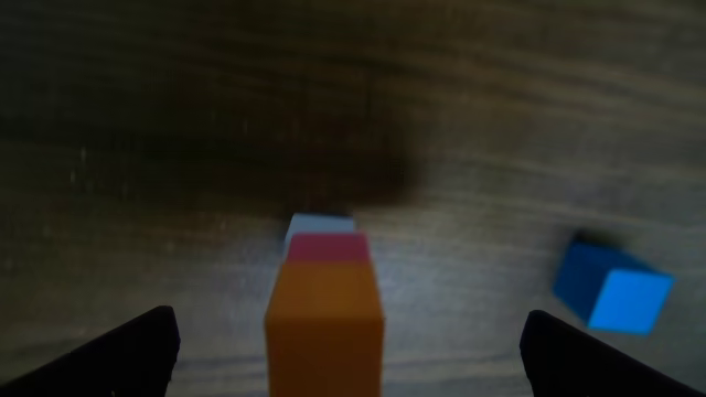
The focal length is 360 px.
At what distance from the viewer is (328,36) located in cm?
13.1

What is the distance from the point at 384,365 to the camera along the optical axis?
0.17 meters

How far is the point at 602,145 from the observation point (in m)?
0.14

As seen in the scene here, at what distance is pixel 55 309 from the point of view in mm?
158

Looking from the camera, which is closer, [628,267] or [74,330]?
[628,267]

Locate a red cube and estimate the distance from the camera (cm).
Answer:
(328, 248), 10.8 cm

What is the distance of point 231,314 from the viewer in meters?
0.16

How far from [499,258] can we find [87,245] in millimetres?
178

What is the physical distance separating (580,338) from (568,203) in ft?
0.30

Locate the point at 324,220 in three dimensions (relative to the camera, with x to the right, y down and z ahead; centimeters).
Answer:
(-0.8, 0.9, 14.9)

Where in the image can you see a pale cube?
[321, 225]

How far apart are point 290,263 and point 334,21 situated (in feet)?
0.29

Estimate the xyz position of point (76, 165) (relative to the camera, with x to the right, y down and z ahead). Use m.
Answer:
(-0.107, -0.013, 0.141)

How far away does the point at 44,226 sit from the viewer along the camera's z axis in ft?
0.48

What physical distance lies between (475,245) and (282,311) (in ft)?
0.34

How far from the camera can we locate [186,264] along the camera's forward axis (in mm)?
154

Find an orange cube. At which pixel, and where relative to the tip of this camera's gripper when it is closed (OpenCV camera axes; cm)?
[324, 330], offset (-0.5, -0.7, -1.9)

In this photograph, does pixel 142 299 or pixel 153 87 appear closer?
pixel 153 87

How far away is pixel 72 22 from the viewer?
0.13 meters
